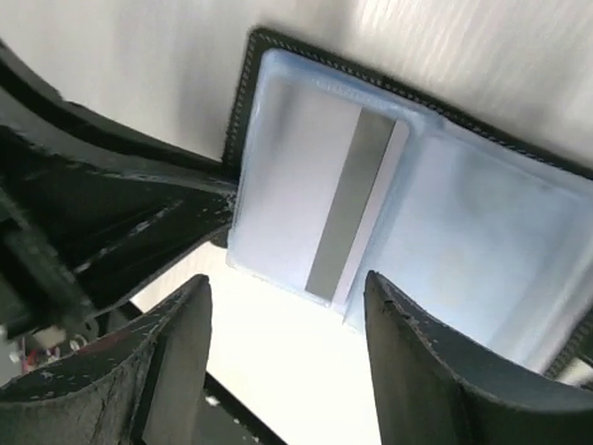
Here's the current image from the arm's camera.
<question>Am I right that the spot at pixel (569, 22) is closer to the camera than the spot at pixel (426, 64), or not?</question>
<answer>yes</answer>
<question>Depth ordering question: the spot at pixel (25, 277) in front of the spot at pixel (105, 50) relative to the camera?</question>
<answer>yes</answer>
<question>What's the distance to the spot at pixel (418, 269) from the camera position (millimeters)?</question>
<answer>186</answer>
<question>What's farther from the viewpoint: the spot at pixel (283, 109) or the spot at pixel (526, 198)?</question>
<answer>spot at pixel (283, 109)</answer>
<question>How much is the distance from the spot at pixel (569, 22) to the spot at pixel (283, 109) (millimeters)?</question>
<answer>103</answer>
